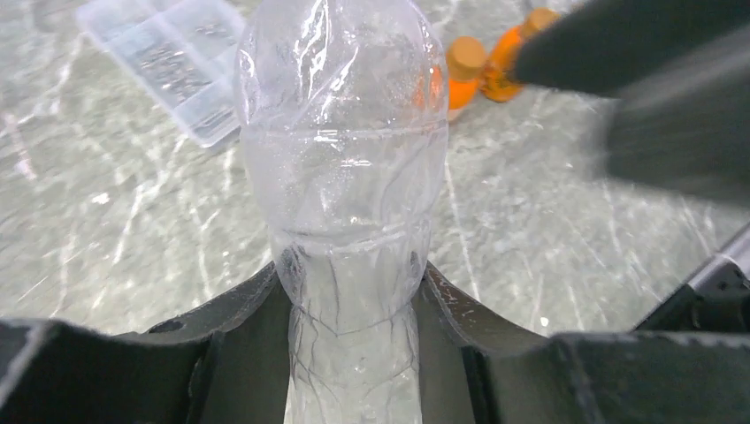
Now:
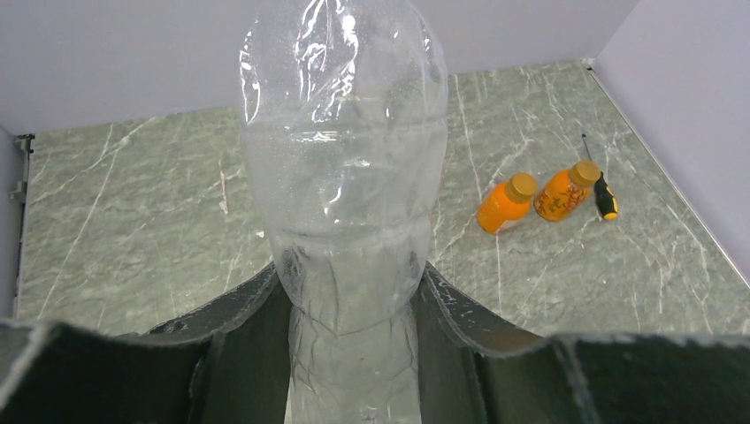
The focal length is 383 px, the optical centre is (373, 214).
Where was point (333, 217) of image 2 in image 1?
moved
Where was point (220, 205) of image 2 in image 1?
[20, 167]
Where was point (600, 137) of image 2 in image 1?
out of view
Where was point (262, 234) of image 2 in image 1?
[104, 198]
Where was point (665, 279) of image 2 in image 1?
hidden
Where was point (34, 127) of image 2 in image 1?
out of view
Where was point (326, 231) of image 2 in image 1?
moved
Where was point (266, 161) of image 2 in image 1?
moved
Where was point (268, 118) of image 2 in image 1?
moved
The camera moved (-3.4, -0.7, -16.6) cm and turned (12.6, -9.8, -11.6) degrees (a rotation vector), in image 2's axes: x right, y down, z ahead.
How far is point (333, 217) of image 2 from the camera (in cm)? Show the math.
Same point in image 1: it moved, so can't triangulate
Depth by eye ≈ 8.9 cm
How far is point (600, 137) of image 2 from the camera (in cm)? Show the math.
Same point in image 1: out of view, so can't triangulate
Depth by eye ≈ 78.2 cm
